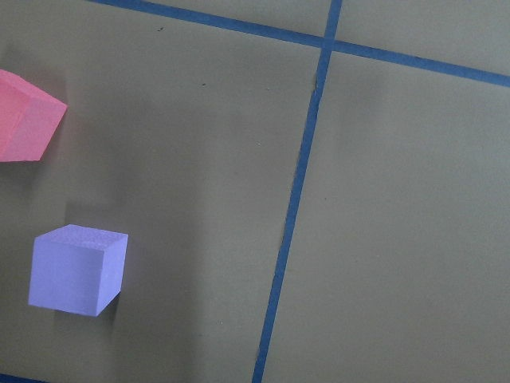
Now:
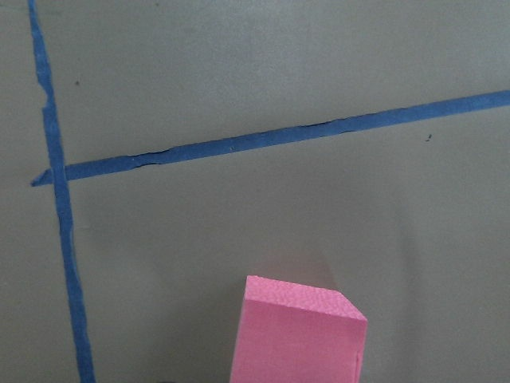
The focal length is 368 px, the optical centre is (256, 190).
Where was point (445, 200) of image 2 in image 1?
[158, 75]
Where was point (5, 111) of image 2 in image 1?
out of view
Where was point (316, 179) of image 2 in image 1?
[79, 29]
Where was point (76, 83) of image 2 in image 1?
out of view
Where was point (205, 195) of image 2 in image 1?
[4, 11]
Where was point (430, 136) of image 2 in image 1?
[162, 28]
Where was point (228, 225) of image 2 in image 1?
[12, 37]
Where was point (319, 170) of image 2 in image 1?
[83, 23]
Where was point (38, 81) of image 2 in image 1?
out of view
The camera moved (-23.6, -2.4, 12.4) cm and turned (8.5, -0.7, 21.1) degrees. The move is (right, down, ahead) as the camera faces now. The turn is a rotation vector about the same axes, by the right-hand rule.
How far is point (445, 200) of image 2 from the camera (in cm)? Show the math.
In image 1: (158, 75)
Lens distortion: small
Without the rotation = (158, 75) rotated by (-8.5, 0.7, -21.1) degrees = (141, 172)
Disparity in x = 141 − 445 = -304 px
Pixels from centre = 141 − 256 = -115 px
Depth = (focal length × move right − pixels from centre × move ahead) ÷ disparity = (368 × (-23.6) − (-115) × 12.4) ÷ (-304) = (-8684.8 − (-1426)) ÷ (-304) = -7258.8 ÷ (-304) = 23.9 cm
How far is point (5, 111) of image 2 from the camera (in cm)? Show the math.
In image 1: out of view, so can't triangulate
Estimated depth ≈ 24.1 cm
